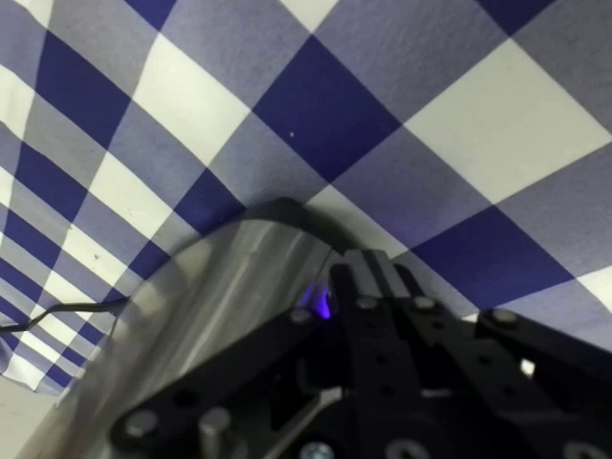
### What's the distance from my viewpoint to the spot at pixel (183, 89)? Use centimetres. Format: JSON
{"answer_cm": 19.9}

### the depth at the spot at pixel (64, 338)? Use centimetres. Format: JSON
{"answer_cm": 44.9}

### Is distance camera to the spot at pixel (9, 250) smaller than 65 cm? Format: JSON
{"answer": true}

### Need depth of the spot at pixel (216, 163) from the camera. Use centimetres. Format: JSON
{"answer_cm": 22.0}

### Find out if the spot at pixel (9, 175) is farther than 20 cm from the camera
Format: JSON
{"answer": true}

